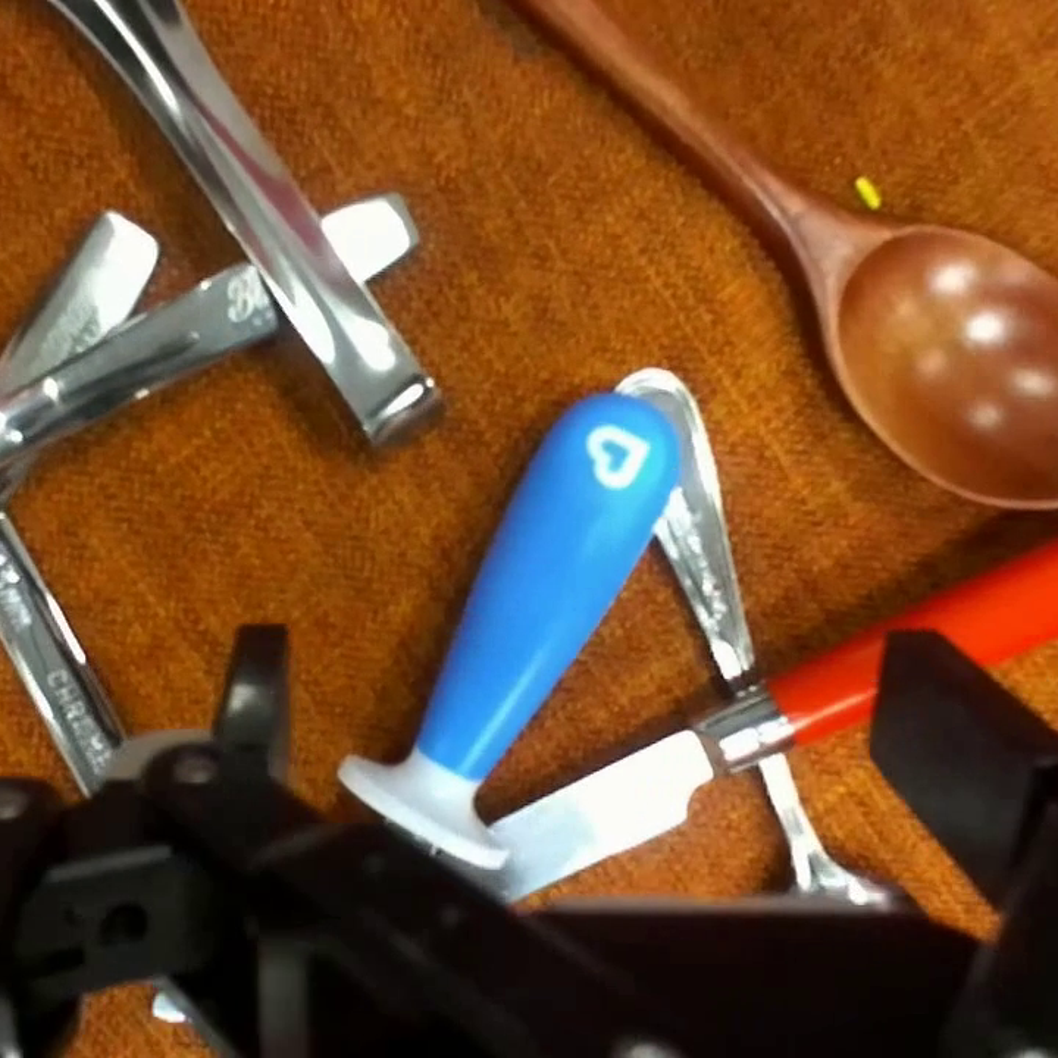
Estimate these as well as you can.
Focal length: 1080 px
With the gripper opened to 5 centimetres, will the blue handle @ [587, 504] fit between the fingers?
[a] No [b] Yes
[b] Yes
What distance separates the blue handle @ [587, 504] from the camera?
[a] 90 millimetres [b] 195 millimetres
[b] 195 millimetres
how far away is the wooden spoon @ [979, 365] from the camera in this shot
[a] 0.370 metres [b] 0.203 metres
[b] 0.203 metres
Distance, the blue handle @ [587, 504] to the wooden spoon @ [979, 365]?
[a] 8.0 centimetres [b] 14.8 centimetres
[a] 8.0 centimetres
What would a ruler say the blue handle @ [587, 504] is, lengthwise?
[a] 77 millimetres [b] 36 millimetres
[a] 77 millimetres
